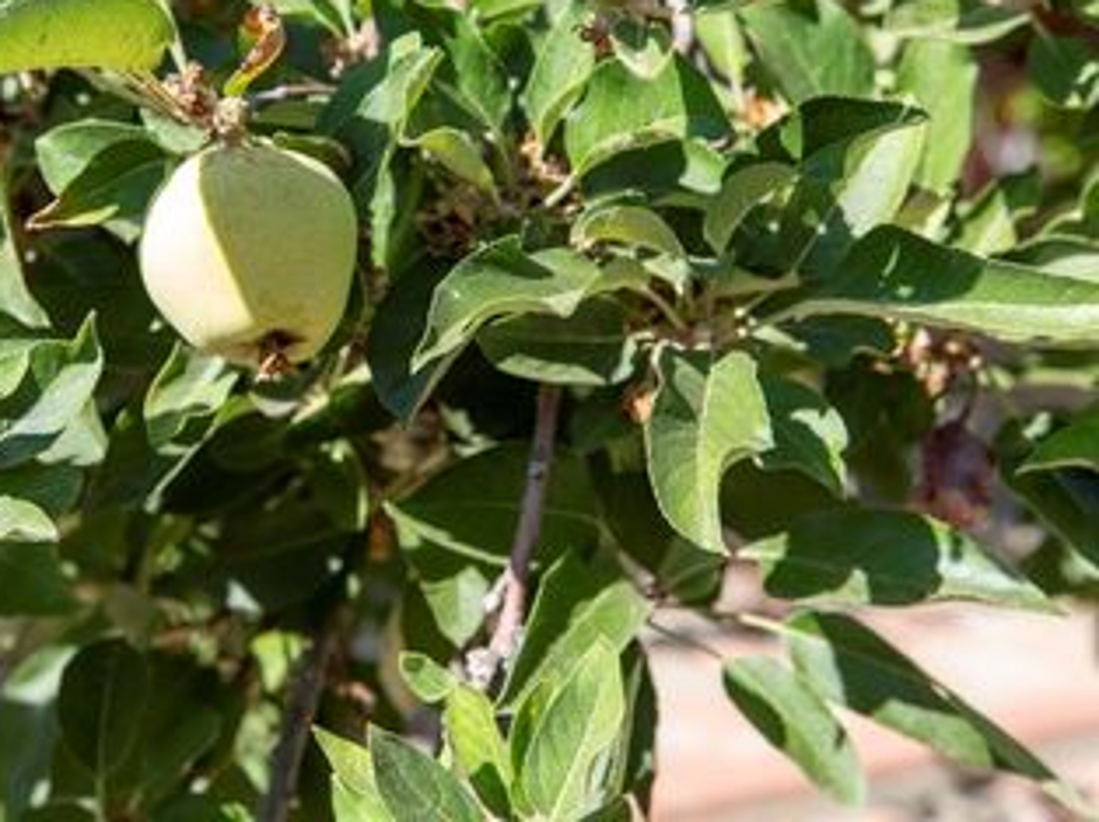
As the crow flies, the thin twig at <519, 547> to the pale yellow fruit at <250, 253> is 0.15m.
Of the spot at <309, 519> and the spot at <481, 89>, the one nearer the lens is the spot at <481, 89>.
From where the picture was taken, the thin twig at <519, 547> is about 1.04m away.
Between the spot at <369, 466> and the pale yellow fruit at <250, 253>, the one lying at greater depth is the spot at <369, 466>.
